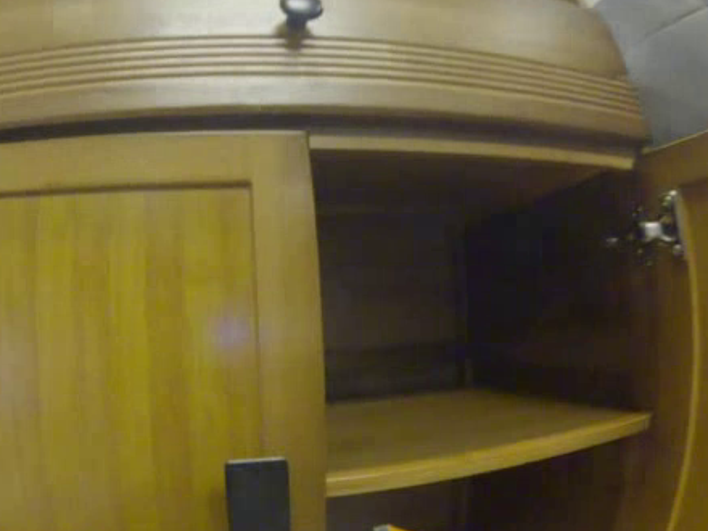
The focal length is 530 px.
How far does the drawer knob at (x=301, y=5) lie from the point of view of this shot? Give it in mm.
290

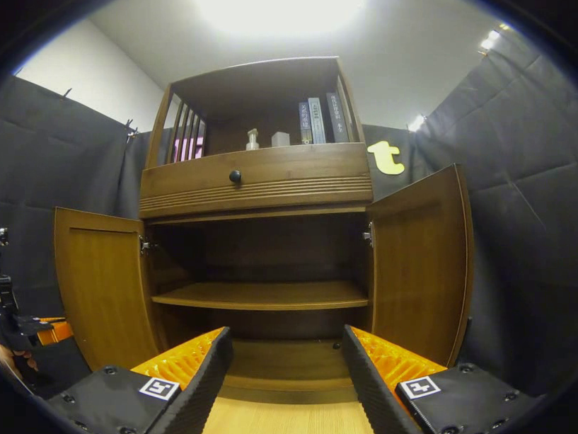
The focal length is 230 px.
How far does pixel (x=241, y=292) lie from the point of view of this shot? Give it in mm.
565

